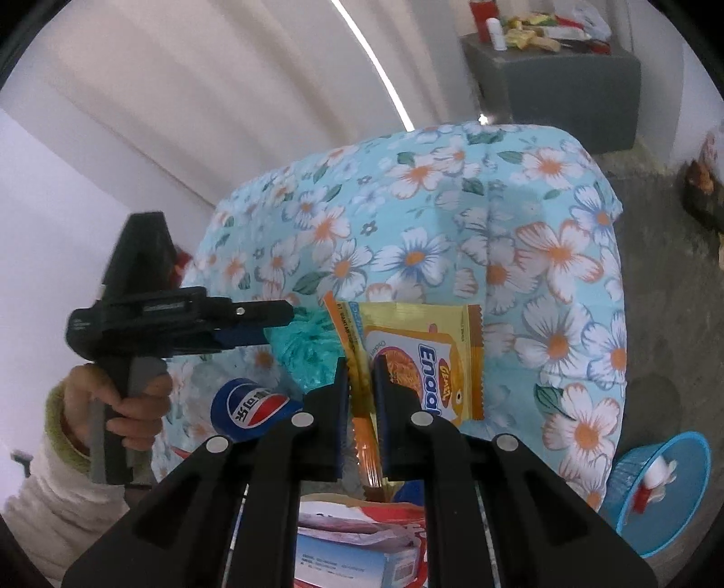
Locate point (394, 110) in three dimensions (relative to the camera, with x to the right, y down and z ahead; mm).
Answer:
(129, -673, 830)

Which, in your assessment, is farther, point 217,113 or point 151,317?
point 217,113

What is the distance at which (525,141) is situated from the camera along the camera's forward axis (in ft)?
0.772

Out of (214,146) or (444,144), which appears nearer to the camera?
(444,144)

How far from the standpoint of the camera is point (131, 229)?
0.151m

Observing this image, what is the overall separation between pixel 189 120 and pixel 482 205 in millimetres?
1211

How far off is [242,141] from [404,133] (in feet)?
3.227

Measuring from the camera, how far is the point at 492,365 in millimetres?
178

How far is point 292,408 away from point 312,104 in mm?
1057

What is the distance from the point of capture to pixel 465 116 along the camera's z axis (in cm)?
81.8

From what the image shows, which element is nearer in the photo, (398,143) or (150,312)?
(150,312)

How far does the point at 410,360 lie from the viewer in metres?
0.129

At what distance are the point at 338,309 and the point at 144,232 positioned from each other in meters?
0.160

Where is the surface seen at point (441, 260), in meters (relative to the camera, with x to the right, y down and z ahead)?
(0.068, -0.031, 0.222)

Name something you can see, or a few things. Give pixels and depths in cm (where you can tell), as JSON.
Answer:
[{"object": "blue-and-white box", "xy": [353, 557]}, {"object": "blue plastic basket", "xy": [661, 493]}, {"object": "light-blue floral cloth", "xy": [534, 235], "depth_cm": 19.7}, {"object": "grey block", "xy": [557, 77]}, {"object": "yellow noodle wrapper", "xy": [421, 358], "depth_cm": 13.3}]

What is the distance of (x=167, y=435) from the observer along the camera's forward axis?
0.315m

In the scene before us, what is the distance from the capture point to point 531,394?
158 mm

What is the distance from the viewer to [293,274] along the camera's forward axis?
0.975 ft
